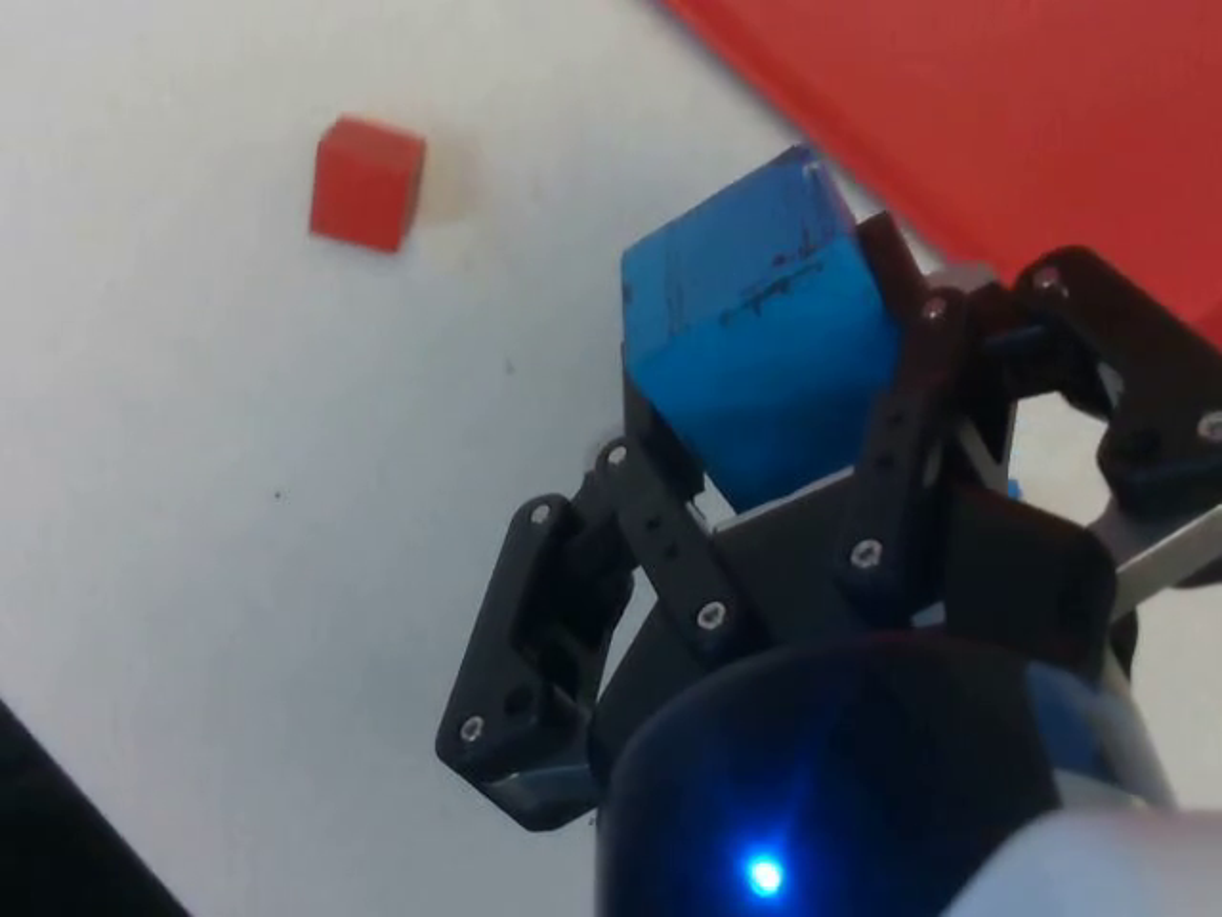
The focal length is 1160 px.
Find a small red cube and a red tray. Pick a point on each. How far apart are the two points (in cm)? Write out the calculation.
Small red cube: at (371, 163), depth ≈ 35.7 cm
Red tray: at (1024, 128), depth ≈ 36.8 cm
Offset in the image plane ≈ 20.3 cm
Depth offset = 36.8 - 35.7 = 1.1 cm
Straight-line distance = sqrt(offset in the image plane^2 + depth offset^2) = sqrt(20.3^2 + 1.1^2) = 20.3 cm
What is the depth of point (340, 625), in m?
0.504
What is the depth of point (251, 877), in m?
0.607
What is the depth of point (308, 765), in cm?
55.6
